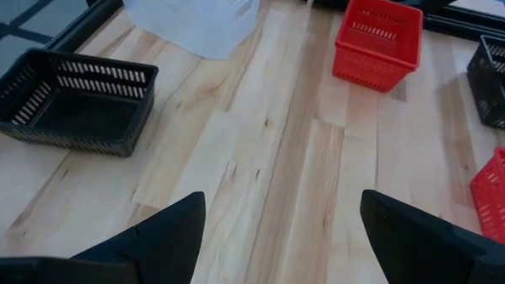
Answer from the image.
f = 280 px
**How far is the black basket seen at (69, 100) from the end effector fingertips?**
Approximately 35.2 cm.

